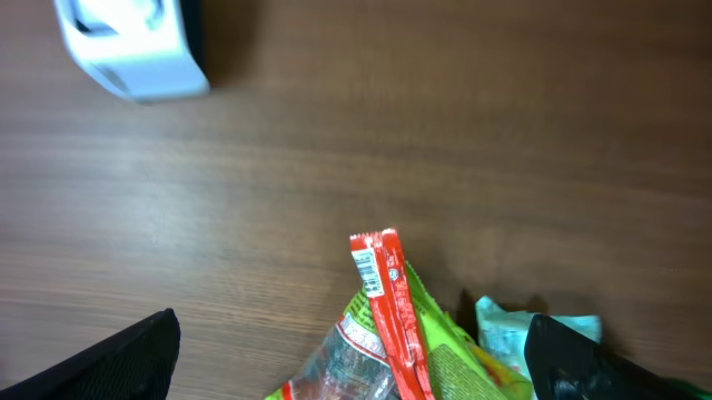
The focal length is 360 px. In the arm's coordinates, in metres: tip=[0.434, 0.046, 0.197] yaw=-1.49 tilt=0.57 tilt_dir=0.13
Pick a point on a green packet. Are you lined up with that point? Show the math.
Green packet: pixel (345, 372)
Going straight down, the gripper lands at: (359, 281)
Gap right in the picture ≈ -0.010 m
Gap up in the picture ≈ -0.065 m
Picture right, in the arm's axes = (cos(yaw), sin(yaw)) = (cos(-1.49), sin(-1.49)) = (0.081, -0.997)
Picture up, in the arm's axes = (-sin(yaw), cos(yaw)) = (0.997, 0.081)
Move = gap right · picture right + gap up · picture up = -0.010 · (0.081, -0.997) + (-0.065) · (0.997, 0.081) = (-0.066, 0.005) m
New position = tip + move = (0.434, 0.046) + (-0.066, 0.005) = (0.368, 0.051) m
Distance to move = √((-0.066)² + 0.005²) = 0.066 m
Lined up (within 0.02 m)? 0.066 ≥ 0.02, so no
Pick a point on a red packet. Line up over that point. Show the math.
Red packet: pixel (376, 251)
Going straight down, the gripper lands at: (359, 281)
Gap right in the picture ≈ 0.012 m
Gap up in the picture ≈ 0.021 m
Picture right, in the arm's axes = (cos(yaw), sin(yaw)) = (cos(-1.49), sin(-1.49)) = (0.081, -0.997)
Picture up, in the arm's axes = (-sin(yaw), cos(yaw)) = (0.997, 0.081)
Move = gap right · picture right + gap up · picture up = 0.012 · (0.081, -0.997) + 0.021 · (0.997, 0.081) = (0.022, -0.010) m
New position = tip + move = (0.434, 0.046) + (0.022, -0.010) = (0.456, 0.036) m
Distance to move = √(0.022² + (-0.010)²) = 0.024 m
Lined up to begin with (within 0.02 m)? 0.024 ≥ 0.02, so no
